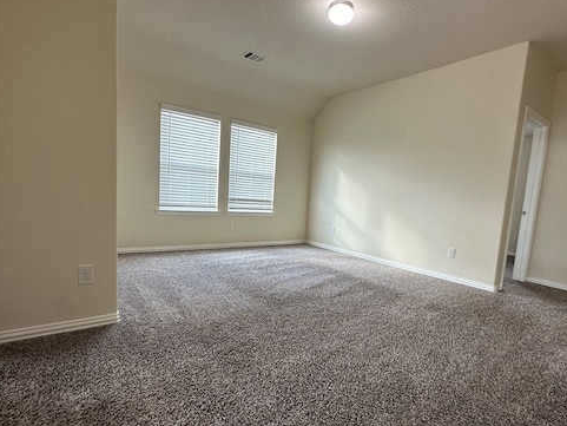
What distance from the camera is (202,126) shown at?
4.89 metres

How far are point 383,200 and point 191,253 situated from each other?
300 cm

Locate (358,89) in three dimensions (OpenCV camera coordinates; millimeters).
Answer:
(1221, -1965, 5053)

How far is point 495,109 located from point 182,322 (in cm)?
385

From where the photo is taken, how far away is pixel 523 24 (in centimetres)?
288

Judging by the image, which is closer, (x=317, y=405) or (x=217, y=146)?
(x=317, y=405)

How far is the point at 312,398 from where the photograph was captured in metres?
1.45

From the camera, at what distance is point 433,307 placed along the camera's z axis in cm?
278

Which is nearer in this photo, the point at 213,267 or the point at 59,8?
the point at 59,8

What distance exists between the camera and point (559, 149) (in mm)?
3804

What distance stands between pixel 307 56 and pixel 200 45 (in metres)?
1.27

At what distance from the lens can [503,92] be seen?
3.36 m

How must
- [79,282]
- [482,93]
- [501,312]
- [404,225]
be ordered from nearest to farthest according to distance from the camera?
1. [79,282]
2. [501,312]
3. [482,93]
4. [404,225]

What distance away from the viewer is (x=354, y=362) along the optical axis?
5.85ft

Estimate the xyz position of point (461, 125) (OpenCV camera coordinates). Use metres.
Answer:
(2.18, -1.05, 3.77)

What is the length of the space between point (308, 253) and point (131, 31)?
371cm

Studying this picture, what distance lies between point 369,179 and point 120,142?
11.8ft

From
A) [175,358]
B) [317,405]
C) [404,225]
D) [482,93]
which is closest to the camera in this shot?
[317,405]

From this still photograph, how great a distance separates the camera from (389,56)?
12.3 feet

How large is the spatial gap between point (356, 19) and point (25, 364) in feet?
11.8

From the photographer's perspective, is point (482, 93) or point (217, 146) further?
point (217, 146)

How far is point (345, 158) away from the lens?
5318 mm

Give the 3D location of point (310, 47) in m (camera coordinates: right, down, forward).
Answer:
(0.32, -1.89, 3.69)
